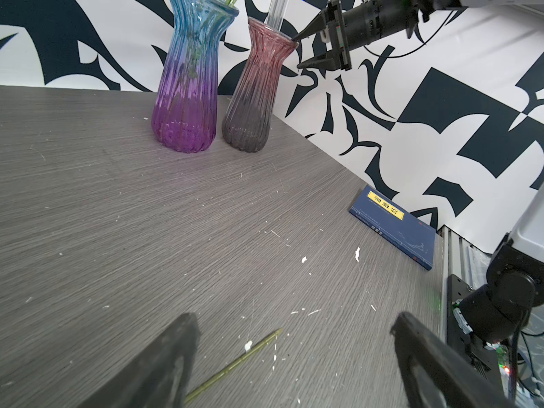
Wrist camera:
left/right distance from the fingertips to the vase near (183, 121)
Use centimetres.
17.8 centimetres left or so.
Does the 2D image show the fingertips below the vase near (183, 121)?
Yes.
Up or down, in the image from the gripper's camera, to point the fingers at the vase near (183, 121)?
Direction: up.
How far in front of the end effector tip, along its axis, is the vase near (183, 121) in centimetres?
About 33.5 centimetres, forward only.
